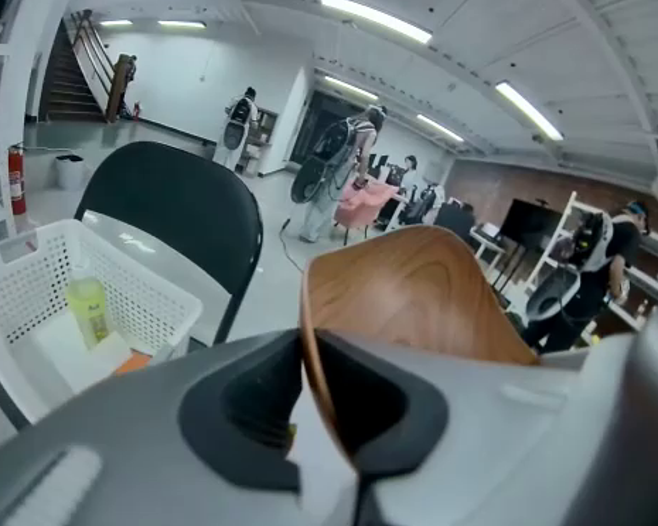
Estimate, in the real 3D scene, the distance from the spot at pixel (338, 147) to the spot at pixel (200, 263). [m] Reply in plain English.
About 1.68 meters.
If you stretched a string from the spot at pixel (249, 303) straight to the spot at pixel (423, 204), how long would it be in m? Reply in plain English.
That's roughly 3.34 meters.
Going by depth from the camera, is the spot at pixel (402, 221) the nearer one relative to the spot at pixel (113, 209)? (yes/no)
No.
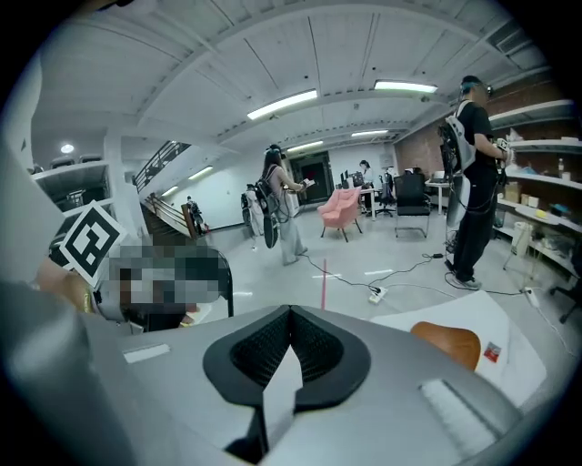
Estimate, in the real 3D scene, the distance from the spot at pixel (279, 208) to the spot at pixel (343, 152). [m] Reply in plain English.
About 4.97 meters.
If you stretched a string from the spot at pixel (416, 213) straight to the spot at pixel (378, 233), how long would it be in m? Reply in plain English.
That's roughly 0.75 meters.
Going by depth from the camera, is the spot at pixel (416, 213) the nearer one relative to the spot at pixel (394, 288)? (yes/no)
No.
